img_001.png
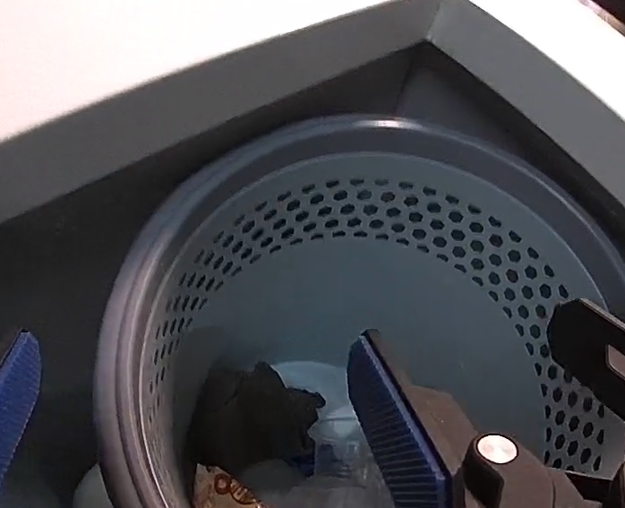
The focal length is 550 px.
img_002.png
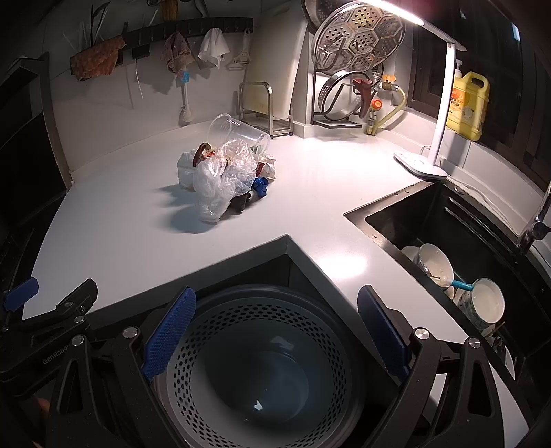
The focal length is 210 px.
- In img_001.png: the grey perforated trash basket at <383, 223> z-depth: 33.5 cm
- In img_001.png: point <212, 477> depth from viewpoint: 37.0 cm
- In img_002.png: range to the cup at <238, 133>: 31.4 cm
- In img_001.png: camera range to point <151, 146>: 19.3 cm
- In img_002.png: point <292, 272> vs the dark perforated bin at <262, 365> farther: the dark perforated bin at <262, 365>
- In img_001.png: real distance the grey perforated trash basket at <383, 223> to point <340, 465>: 19.5 cm
